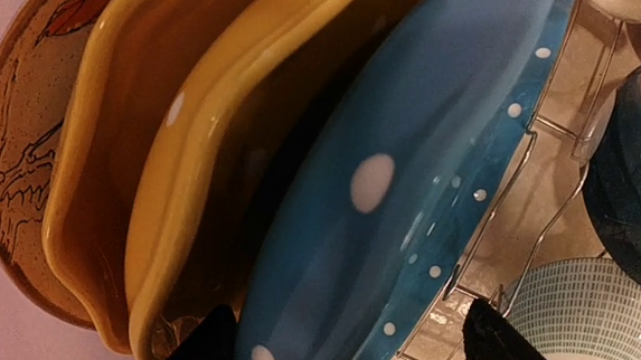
The straight-line distance between the gripper tips and the blue plate seen at (385, 204) is 55 mm.
With respect to the fingers, the bowl seen at (614, 334) is located on the right.
Looking through the wrist camera, the vertical separation between the gripper's forward line and the bowl seen at (614, 334) is 45 mm down.
